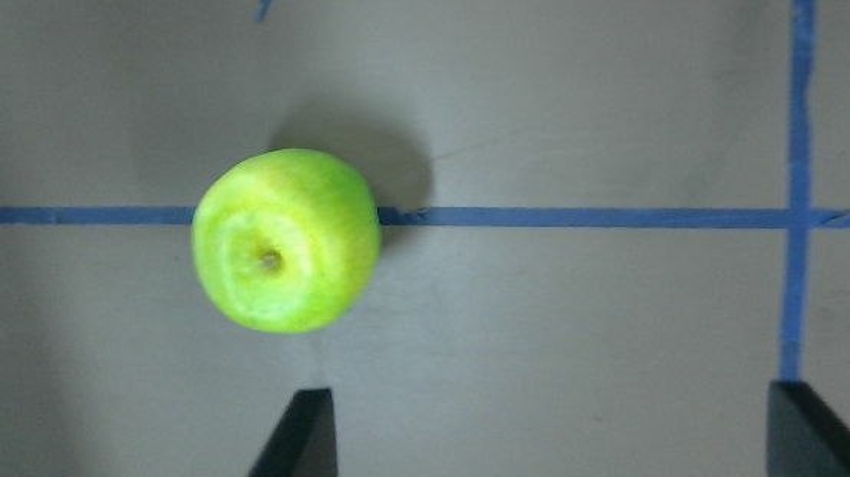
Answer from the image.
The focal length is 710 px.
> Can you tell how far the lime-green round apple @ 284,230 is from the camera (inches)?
Its depth is about 12 inches.
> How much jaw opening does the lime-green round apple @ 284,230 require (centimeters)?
Just about 8 centimeters.
